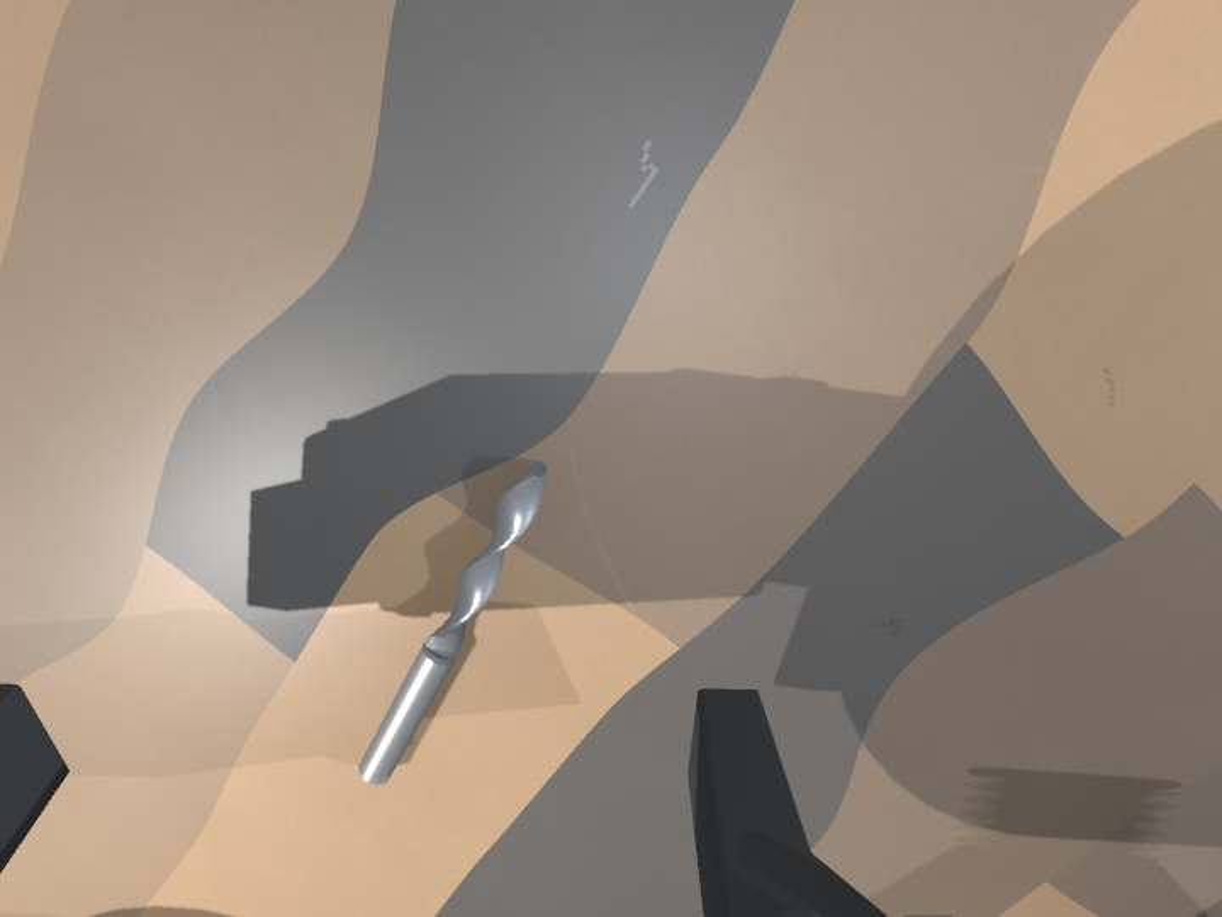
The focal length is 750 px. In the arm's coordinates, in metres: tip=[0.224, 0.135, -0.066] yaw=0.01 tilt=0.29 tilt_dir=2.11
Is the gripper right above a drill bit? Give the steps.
Drill bit: at (450, 637)
Where the gripper would land: (423, 655)
Offset right in the image ≈ 0.005 m
Offset up in the image ≈ 0.004 m
Image right, in the arm's axes = (cos(yaw), sin(yaw)) = (cos(0.01), sin(0.01)) = (1.000, 0.010)
Image up, in the arm's axes = (-sin(yaw), cos(yaw)) = (-0.010, 1.000)
Move = offset right × image right + offset up × image up = 0.005 × (1.000, 0.010) + 0.004 × (-0.010, 1.000) = (0.005, 0.004) m
Target = tip + move = (0.224, 0.135) + (0.005, 0.004) = (0.229, 0.139) m
Distance to move = √(0.005² + 0.004²) = 0.006 m
Lined up (within 0.02 m)? 0.006 < 0.02, so yes
